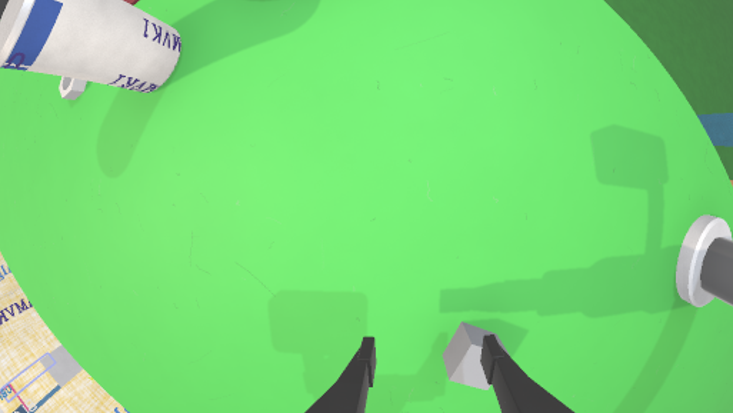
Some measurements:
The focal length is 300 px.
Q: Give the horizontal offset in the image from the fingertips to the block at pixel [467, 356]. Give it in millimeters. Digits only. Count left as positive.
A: -26
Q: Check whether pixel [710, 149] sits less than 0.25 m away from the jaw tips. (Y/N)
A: N
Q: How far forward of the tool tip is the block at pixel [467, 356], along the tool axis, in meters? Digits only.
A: 0.026
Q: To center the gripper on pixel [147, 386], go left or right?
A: left
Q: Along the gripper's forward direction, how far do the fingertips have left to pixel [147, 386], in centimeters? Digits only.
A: 3.8
